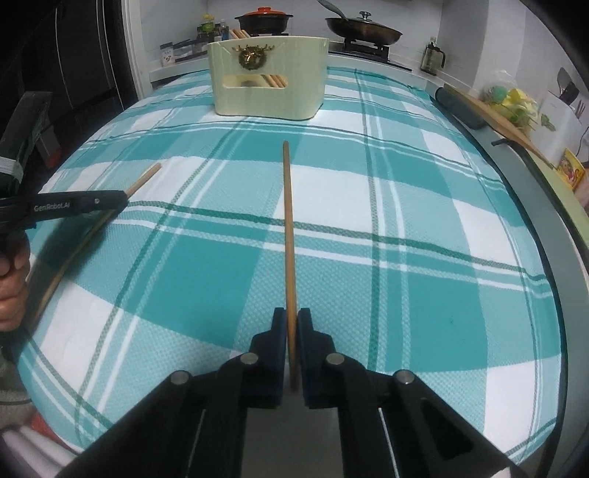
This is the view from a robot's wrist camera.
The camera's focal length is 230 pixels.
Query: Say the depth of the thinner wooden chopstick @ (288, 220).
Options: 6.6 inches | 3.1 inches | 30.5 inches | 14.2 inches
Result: 6.6 inches
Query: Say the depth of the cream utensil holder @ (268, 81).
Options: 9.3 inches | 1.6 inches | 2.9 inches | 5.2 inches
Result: 9.3 inches
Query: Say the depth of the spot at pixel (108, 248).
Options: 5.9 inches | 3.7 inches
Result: 5.9 inches
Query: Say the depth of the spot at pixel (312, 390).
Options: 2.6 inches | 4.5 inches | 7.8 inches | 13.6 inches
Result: 2.6 inches
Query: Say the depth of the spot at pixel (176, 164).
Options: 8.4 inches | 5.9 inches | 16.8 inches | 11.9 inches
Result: 8.4 inches
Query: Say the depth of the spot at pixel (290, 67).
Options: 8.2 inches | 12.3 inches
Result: 8.2 inches
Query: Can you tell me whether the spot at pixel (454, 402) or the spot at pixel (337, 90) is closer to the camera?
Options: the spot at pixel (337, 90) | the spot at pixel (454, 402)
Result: the spot at pixel (454, 402)
